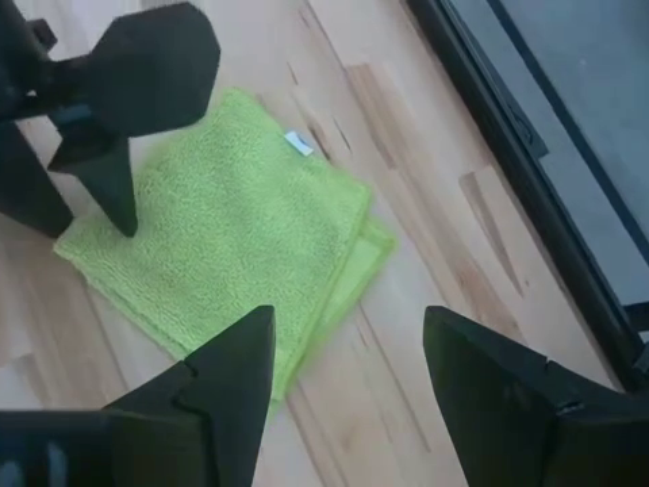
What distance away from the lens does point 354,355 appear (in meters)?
0.282

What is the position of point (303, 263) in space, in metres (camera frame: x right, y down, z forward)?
(-0.014, 0.013, 0.289)

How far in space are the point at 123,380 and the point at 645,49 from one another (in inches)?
106.18

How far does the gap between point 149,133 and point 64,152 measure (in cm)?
4.8

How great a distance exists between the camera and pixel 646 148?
1.894m

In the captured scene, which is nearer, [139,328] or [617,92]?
[139,328]

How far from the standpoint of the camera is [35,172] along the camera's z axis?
216 millimetres

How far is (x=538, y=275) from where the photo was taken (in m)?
0.354

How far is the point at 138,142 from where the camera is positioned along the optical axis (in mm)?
275

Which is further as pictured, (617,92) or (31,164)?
(617,92)

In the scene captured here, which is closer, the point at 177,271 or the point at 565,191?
the point at 177,271

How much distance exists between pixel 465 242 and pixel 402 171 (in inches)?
2.88

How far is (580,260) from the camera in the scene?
0.352 meters

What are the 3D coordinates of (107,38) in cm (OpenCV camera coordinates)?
(-8.4, -8.0, 16.7)

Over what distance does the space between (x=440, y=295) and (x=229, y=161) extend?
0.574ft

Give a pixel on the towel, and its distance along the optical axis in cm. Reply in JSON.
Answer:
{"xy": [229, 222], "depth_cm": 28.0}

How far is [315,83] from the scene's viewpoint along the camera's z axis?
337mm

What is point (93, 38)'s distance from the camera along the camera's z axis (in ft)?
0.940
